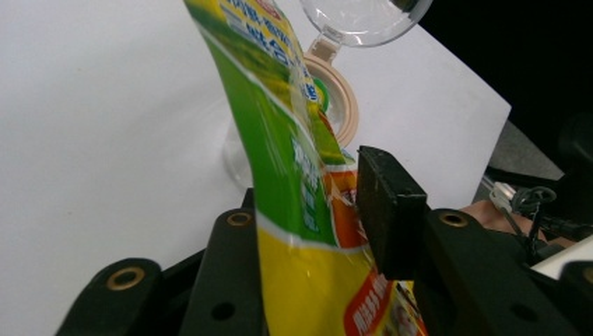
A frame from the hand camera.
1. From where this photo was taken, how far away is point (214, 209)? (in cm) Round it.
24 centimetres.
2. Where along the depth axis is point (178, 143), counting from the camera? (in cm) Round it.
25 centimetres.
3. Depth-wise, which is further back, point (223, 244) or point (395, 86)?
Point (395, 86).
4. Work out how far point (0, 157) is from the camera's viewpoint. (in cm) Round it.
21 centimetres.
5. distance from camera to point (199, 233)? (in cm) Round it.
23 centimetres.
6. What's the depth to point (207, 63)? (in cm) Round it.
29 centimetres.
